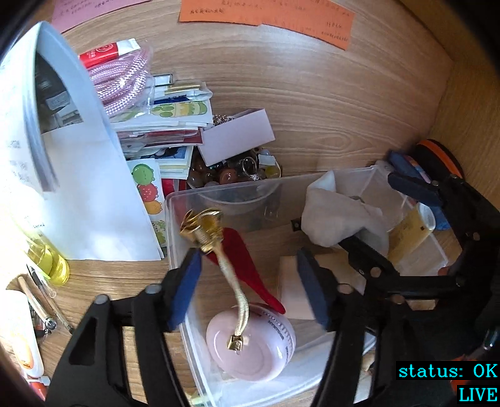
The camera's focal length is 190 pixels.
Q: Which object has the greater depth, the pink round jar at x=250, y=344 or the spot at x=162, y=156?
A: The spot at x=162, y=156
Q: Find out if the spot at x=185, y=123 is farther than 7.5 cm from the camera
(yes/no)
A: Yes
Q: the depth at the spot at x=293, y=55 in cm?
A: Roughly 17.7 cm
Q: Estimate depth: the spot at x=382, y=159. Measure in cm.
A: Roughly 33.7 cm
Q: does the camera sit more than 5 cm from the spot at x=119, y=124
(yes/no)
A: Yes
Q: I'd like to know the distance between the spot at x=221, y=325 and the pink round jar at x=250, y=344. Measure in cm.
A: Roughly 2.3 cm
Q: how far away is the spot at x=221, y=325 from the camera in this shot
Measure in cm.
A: Roughly 10.6 cm
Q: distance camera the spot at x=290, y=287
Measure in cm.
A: Roughly 12.5 cm
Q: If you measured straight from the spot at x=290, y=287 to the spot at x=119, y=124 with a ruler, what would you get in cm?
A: Roughly 16.3 cm
